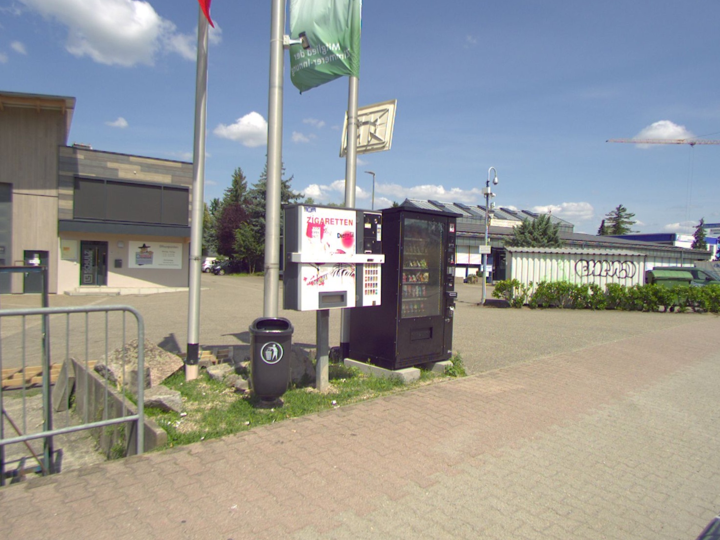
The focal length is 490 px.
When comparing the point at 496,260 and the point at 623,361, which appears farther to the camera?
the point at 496,260

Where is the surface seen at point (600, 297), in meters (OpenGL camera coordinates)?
(8.56, -0.94, -17.74)

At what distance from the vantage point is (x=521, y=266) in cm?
1852

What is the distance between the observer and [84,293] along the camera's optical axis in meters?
24.6

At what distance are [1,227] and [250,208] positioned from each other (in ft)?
86.1

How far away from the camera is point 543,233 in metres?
30.2

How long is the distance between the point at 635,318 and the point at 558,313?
81.2 inches

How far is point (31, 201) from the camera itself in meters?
24.6

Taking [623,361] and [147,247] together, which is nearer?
[623,361]

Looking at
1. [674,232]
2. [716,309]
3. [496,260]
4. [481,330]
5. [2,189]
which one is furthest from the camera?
[674,232]

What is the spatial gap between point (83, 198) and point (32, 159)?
2.91 m

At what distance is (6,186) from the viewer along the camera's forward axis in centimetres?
2424

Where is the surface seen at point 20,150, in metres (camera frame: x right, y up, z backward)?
(-17.41, 5.88, -24.23)

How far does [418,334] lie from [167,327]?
7938mm

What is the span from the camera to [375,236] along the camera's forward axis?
5.36m

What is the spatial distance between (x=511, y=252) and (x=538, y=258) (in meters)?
1.10

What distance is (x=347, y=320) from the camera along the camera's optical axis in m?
6.59

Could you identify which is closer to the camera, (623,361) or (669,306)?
(623,361)

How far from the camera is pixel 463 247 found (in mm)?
33732

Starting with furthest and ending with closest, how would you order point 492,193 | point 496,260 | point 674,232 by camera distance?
point 674,232 → point 496,260 → point 492,193

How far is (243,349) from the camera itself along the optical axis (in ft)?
27.7

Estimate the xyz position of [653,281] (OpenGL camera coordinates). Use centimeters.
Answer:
(1010, -36, -1731)

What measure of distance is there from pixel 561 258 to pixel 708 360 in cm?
1060
